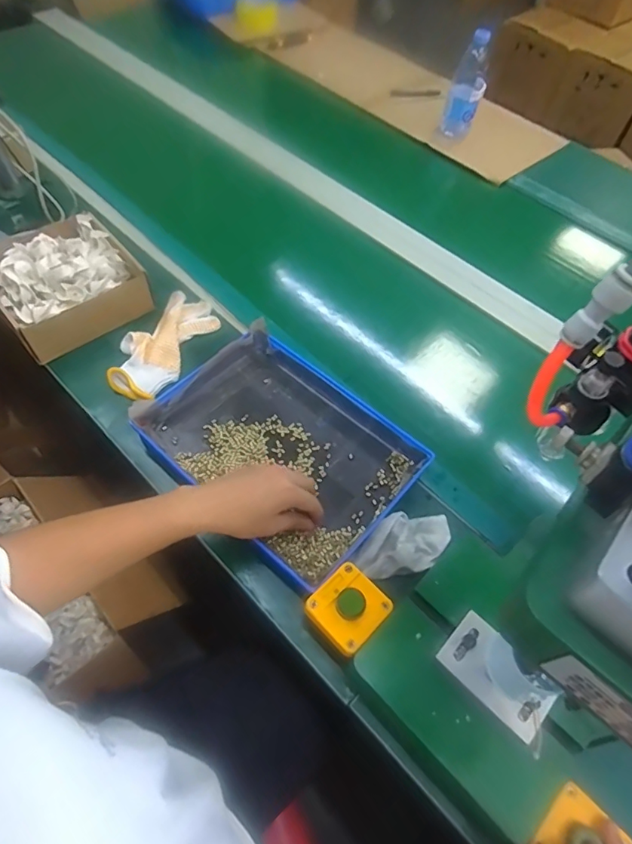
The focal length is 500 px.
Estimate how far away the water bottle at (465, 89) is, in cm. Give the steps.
Edges: (489, 28), (449, 138)
Actual span ≈ 26.0 cm
Apparent span = √((489 - 449)² + (138 - 28)²) = 117 px
Distance from the camera = focal length · actual span / apparent span = 500 · 26.0 / 117 = 111.1 cm
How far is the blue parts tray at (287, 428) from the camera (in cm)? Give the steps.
Edges: (184, 377), (363, 543)
Actual span ≈ 31.6 cm
Apparent span = √((363 - 184)² + (543 - 377)²) = 244 px
Distance from the camera = focal length · actual span / apparent span = 500 · 31.6 / 244 = 64.8 cm
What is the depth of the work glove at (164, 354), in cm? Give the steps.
Edges: (201, 300), (121, 395)
Actual span ≈ 18.3 cm
Apparent span = √((201 - 121)² + (395 - 300)²) = 124 px
Distance from the camera = focal length · actual span / apparent span = 500 · 18.3 / 124 = 73.8 cm
